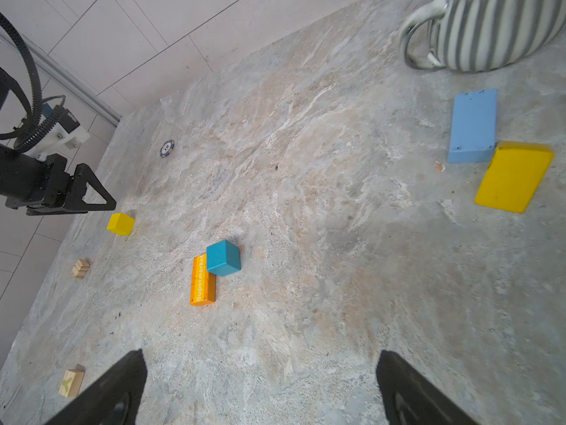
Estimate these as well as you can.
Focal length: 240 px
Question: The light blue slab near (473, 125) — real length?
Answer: 6.3 centimetres

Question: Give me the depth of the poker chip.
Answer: 50.4 centimetres

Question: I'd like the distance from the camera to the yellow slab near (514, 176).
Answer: 17.3 centimetres

